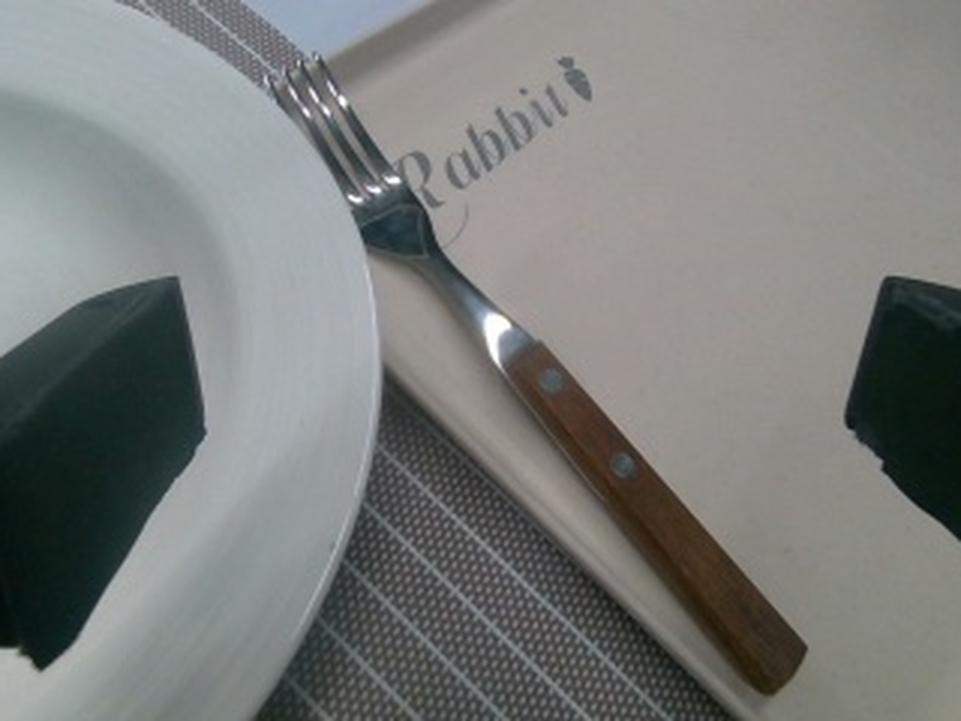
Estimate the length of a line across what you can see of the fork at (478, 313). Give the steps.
Actual size ≈ 21.0 cm
Edge pixels: (281, 75), (782, 682)
Apparent size = sqrt((782 - 281)^2 + (682 - 75)^2) = 787 px
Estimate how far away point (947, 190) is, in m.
0.237
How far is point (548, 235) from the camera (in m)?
0.199
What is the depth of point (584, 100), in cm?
22.5
